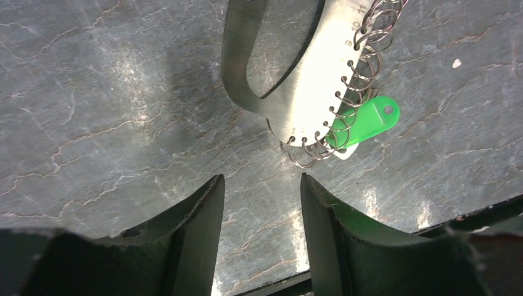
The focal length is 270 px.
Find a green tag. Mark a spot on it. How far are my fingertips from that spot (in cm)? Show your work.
Where the fingertips would meet: at (262, 182), depth ≈ 14.9 cm
Green tag: at (378, 112), depth ≈ 17.0 cm
Ahead = object depth - fingertip depth = 17.0 - 14.9 = 2.1 cm
Right of the fingertips ≈ 7.4 cm
Down from the fingertips ≈ -4.2 cm
Distance = sqrt(ahead^2 + right^2 + down^2) = sqrt(2.1^2 + 7.4^2 + (-4.2)^2) = 8.8 cm
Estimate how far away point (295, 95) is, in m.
0.165
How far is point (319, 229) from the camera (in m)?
0.098
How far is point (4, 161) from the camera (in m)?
0.142
